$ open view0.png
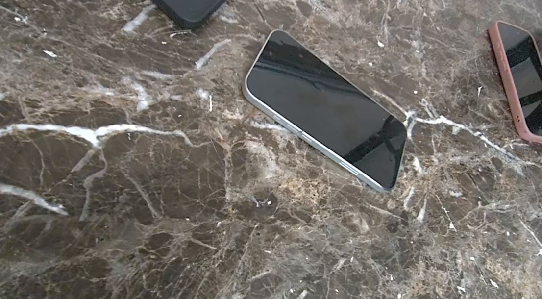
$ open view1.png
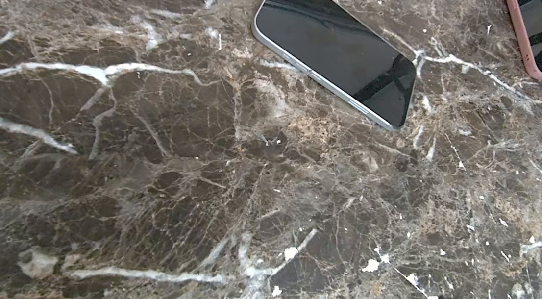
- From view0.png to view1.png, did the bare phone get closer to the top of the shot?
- yes
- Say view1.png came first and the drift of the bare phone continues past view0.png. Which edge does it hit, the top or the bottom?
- the bottom
